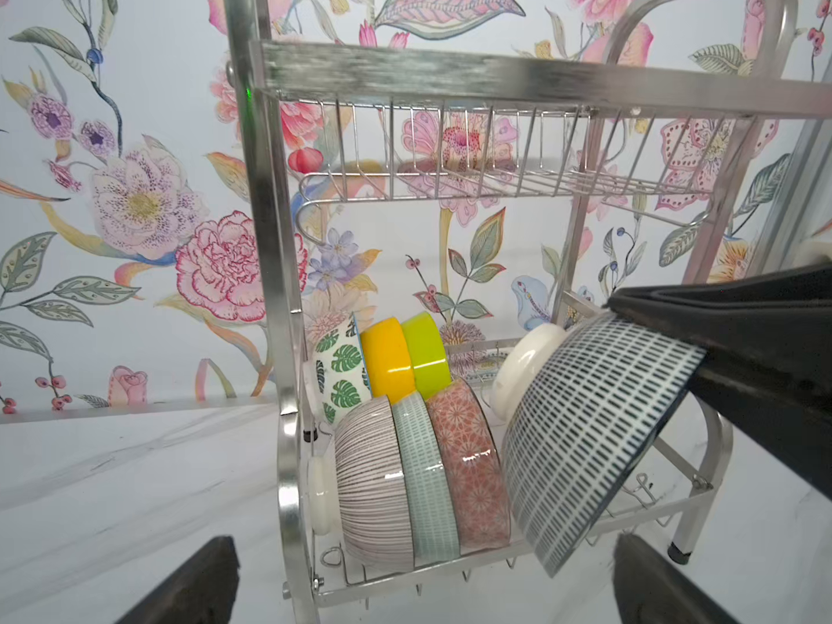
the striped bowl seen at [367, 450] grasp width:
0.042 meters
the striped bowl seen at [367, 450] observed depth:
0.238 meters
